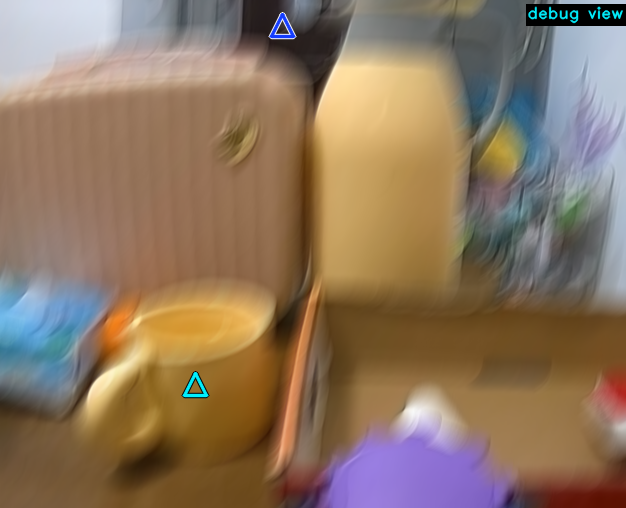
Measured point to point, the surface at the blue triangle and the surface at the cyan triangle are 4.581 m apart.
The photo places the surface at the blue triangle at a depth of 4.544 m.
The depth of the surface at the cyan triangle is 0.360 m.
